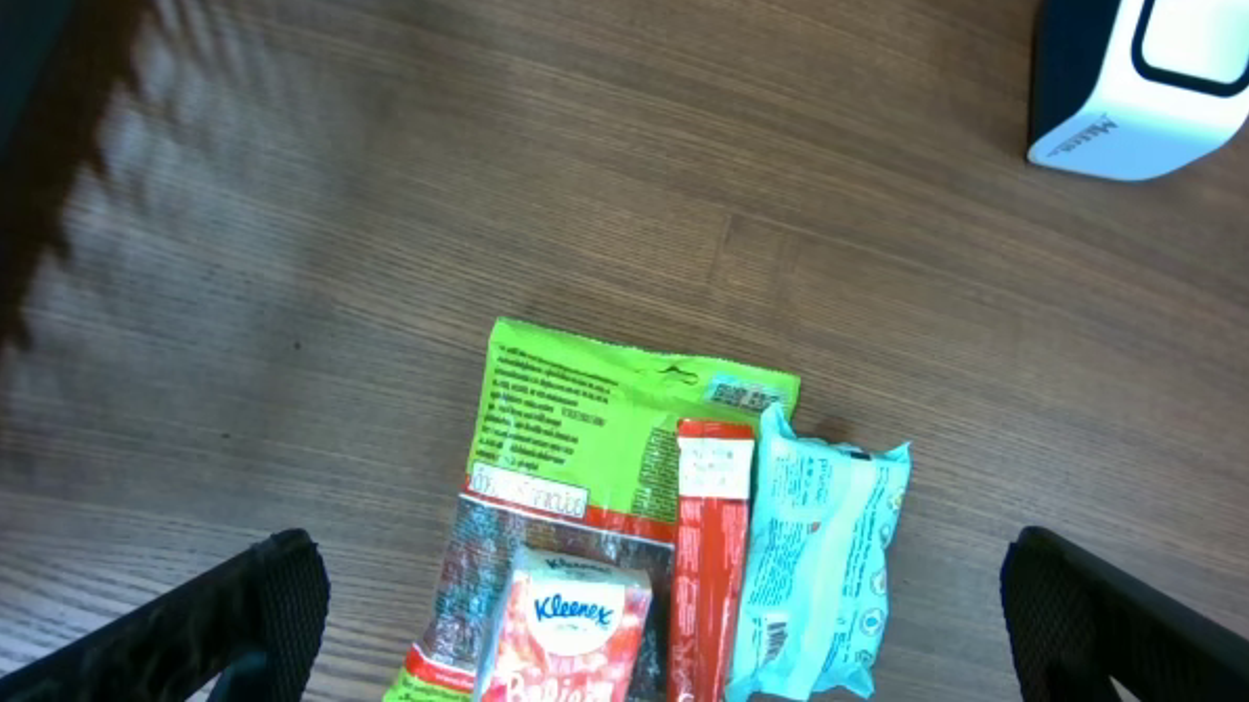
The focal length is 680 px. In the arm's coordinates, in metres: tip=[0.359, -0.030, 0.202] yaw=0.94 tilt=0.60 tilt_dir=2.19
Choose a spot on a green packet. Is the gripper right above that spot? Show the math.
Green packet: pixel (585, 399)
Spot straight below the gripper: (565, 456)
Offset right in the image: about 0.008 m
Offset up in the image: about 0.023 m
Image right, in the arm's axes = (cos(yaw), sin(yaw)) = (cos(0.94), sin(0.94)) = (0.590, 0.808)
Image up, in the arm's axes = (-sin(yaw), cos(yaw)) = (-0.808, 0.590)
Move = offset right * image right + offset up * image up = 0.008 * (0.590, 0.808) + 0.023 * (-0.808, 0.590) = (-0.014, 0.020) m
Goal = tip + move = (0.359, -0.030) + (-0.014, 0.020) = (0.345, -0.010) m
Length of the move = sqrt((-0.014)^2 + 0.020^2) = 0.024 m
Lined up (within 0.02 m)? 0.024 >= 0.02, so no
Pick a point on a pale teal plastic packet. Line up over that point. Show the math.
Pale teal plastic packet: pixel (830, 489)
Spot straight below the gripper: (565, 456)
Offset right in the image: about 0.112 m
Offset up in the image: about -0.014 m
Image right, in the arm's axes = (cos(yaw), sin(yaw)) = (cos(0.94), sin(0.94)) = (0.590, 0.808)
Image up, in the arm's axes = (-sin(yaw), cos(yaw)) = (-0.808, 0.590)
Move = offset right * image right + offset up * image up = 0.112 * (0.590, 0.808) + (-0.014) * (-0.808, 0.590) = (0.077, 0.082) m
Goal = tip + move = (0.359, -0.030) + (0.077, 0.082) = (0.436, 0.052) m
Length of the move = sqrt(0.077^2 + 0.082^2) = 0.112 m
Lined up already (within 0.02 m)? 0.112 >= 0.02, so no
